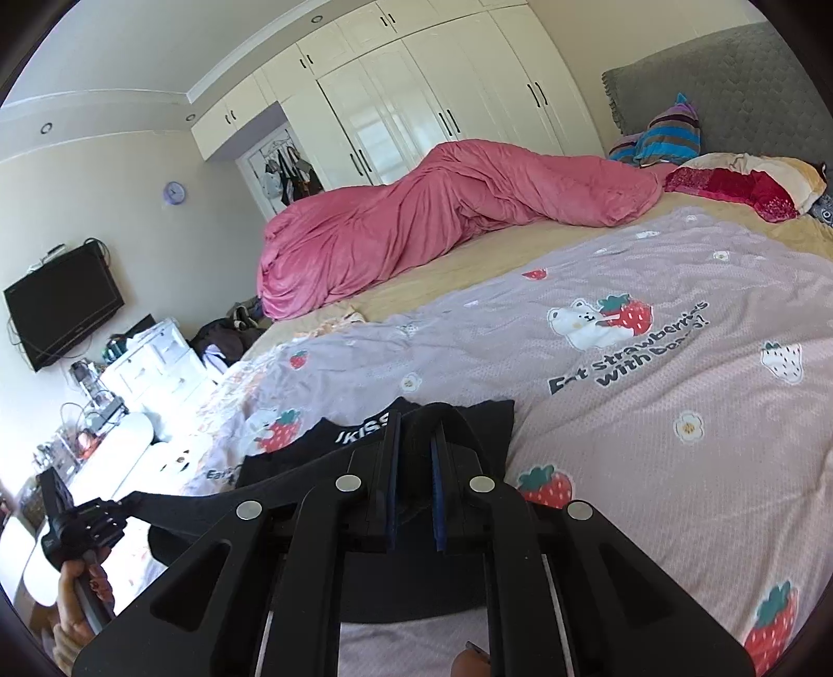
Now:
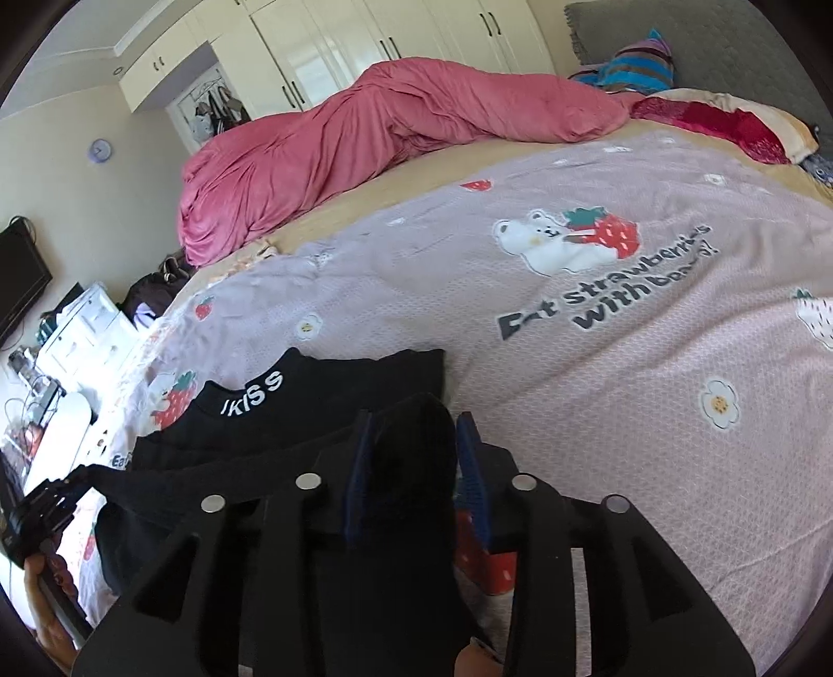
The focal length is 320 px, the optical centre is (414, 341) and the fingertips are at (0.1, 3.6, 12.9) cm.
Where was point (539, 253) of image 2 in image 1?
[579, 334]
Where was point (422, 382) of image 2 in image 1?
[499, 421]
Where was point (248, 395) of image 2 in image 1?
[365, 428]
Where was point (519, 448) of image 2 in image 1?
[552, 460]
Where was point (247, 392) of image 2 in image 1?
[364, 426]
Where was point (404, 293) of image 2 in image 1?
[484, 362]
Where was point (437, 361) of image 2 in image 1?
[509, 407]
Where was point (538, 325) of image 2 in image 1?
[574, 384]
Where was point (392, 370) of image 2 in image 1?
[479, 413]
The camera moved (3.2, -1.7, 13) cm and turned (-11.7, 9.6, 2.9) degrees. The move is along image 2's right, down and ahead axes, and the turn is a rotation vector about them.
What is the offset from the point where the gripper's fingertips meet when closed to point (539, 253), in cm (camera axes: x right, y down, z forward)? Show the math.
In image 1: (579, 334)
Lens distortion: too large to triangulate
Estimated depth ≈ 28.1 cm
Right of the camera ≈ 12.0 cm
Down from the camera ≈ -8.4 cm
From the fingertips = (right, down, depth) − fingertips = (12.0, -8.4, 28.1) − (0.1, 3.6, 12.9) = (11.9, -12.0, 15.2) cm
Is that point where the fingertips would close? no
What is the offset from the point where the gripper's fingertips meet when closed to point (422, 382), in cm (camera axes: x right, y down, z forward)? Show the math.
In image 1: (499, 421)
Lens distortion: too large to triangulate
Estimated depth ≈ 21.4 cm
Right of the camera = (x − centre x) × depth / focal length = (422 − 414) × 21.4 / 320 = 0.5 cm
Down from the camera = (y − centre y) × depth / focal length = (382 − 341) × 21.4 / 320 = 2.7 cm
From the fingertips = (right, down, depth) − fingertips = (0.5, 2.7, 21.4) − (0.1, 3.6, 12.9) = (0.4, -0.9, 8.5) cm
Is that point where the fingertips would close? no
